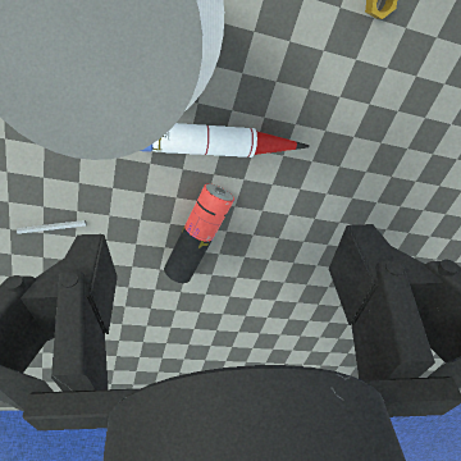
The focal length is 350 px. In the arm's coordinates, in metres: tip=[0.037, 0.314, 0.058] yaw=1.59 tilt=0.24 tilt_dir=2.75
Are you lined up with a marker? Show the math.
Marker: at (220, 141)
Spot straight below the gripper: (192, 151)
Offset right in the picture ≈ 0.016 m
Offset up in the picture ≈ 0.005 m
Picture right, in the arm's axes = (cos(yaw), sin(yaw)) = (cos(1.59), sin(1.59)) = (-0.019, 1.000)
Picture up, in the arm's axes = (-sin(yaw), cos(yaw)) = (-1.000, -0.019)
Move = offset right · picture right + offset up · picture up = 0.016 · (-0.019, 1.000) + 0.005 · (-1.000, -0.019) = (-0.005, 0.016) m
Goal = tip + move = (0.037, 0.314) + (-0.005, 0.016) = (0.032, 0.330) m
Length of the move = √((-0.005)² + 0.016²) = 0.017 m
Lined up (within 0.02 m)? 0.017 < 0.02, so yes
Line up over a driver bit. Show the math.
Driver bit: at (51, 227)
Spot straight below the gripper: (192, 151)
Offset right in the picture ≈ -0.092 m
Offset up in the picture ≈ -0.049 m
Picture right, in the arm's axes = (cos(yaw), sin(yaw)) = (cos(1.59), sin(1.59)) = (-0.019, 1.000)
Picture up, in the arm's axes = (-sin(yaw), cos(yaw)) = (-1.000, -0.019)
Move = offset right · picture right + offset up · picture up = -0.092 · (-0.019, 1.000) + (-0.049) · (-1.000, -0.019) = (0.051, -0.091) m
Goal = tip + move = (0.037, 0.314) + (0.051, -0.091) = (0.088, 0.223) m
Length of the move = √(0.051² + (-0.091)²) = 0.104 m
Lined up to begin with (within 0.02 m)? 0.104 ≥ 0.02, so no
